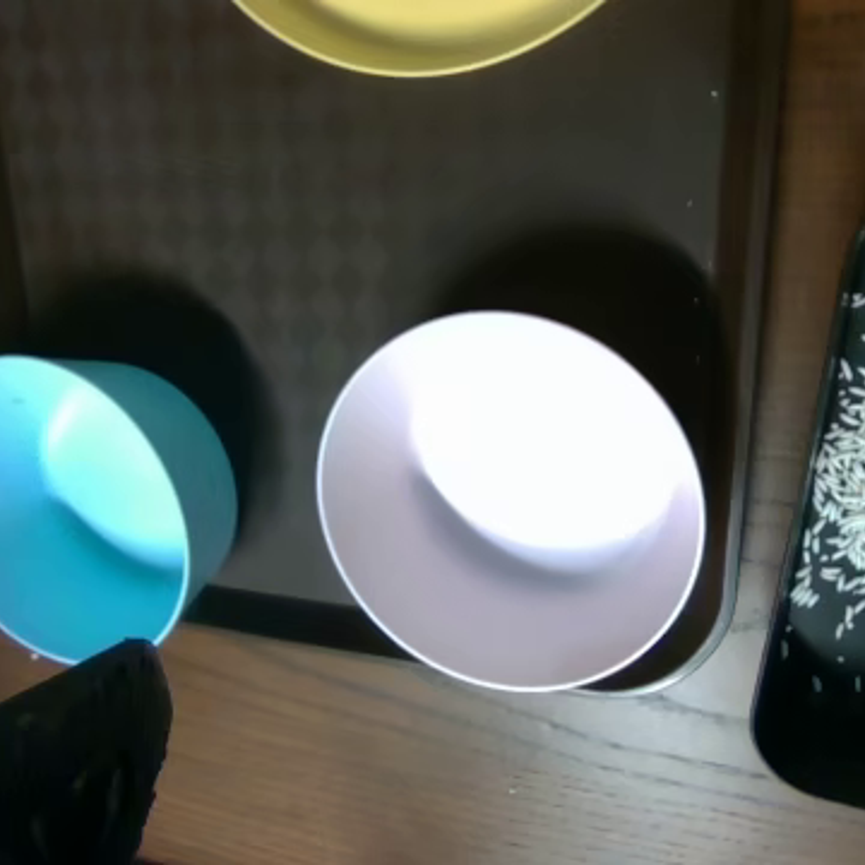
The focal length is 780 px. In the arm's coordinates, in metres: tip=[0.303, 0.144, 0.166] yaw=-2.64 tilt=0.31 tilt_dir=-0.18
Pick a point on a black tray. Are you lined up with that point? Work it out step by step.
Black tray: at (844, 743)
Going straight down, the gripper lands at: (665, 424)
Error right in the picture ≈ 0.065 m
Error up in the picture ≈ -0.108 m
Picture right, in the arm's axes = (cos(yaw), sin(yaw)) = (cos(-2.64), sin(-2.64)) = (-0.877, -0.481)
Picture up, in the arm's axes = (-sin(yaw), cos(yaw)) = (0.481, -0.877)
Move = error right × picture right + error up × picture up = 0.065 × (-0.877, -0.481) + (-0.108) × (0.481, -0.877) = (-0.109, 0.063) m
Goal = tip + move = (0.303, 0.144) + (-0.109, 0.063) = (0.194, 0.207) m
Length of the move = √((-0.109)² + 0.063²) = 0.126 m
Lined up (within 0.02 m)? 0.126 ≥ 0.02, so no
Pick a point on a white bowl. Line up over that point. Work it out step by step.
White bowl: at (512, 484)
Going straight down, the gripper lands at: (665, 424)
Error right in the picture ≈ -0.052 m
Error up in the picture ≈ -0.026 m
Picture right, in the arm's axes = (cos(yaw), sin(yaw)) = (cos(-2.64), sin(-2.64)) = (-0.877, -0.481)
Picture up, in the arm's axes = (-sin(yaw), cos(yaw)) = (0.481, -0.877)
Move = error right × picture right + error up × picture up = -0.052 × (-0.877, -0.481) + (-0.026) × (0.481, -0.877) = (0.033, 0.048) m
Goal = tip + move = (0.303, 0.144) + (0.033, 0.048) = (0.336, 0.192) m
Length of the move = √(0.033² + 0.048²) = 0.058 m
Lined up already (within 0.02 m)? 0.058 ≥ 0.02, so no
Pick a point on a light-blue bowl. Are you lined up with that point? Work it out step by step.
Light-blue bowl: at (75, 472)
Going straight down, the gripper lands at: (665, 424)
Error right in the picture ≈ -0.248 m
Error up in the picture ≈ -0.040 m
Picture right, in the arm's axes = (cos(yaw), sin(yaw)) = (cos(-2.64), sin(-2.64)) = (-0.877, -0.481)
Picture up, in the arm's axes = (-sin(yaw), cos(yaw)) = (0.481, -0.877)
Move = error right × picture right + error up × picture up = -0.248 × (-0.877, -0.481) + (-0.040) × (0.481, -0.877) = (0.198, 0.154) m
Goal = tip + move = (0.303, 0.144) + (0.198, 0.154) = (0.501, 0.298) m
Length of the move = √(0.198² + 0.154²) = 0.251 m
Lined up (within 0.02 m)? 0.251 ≥ 0.02, so no
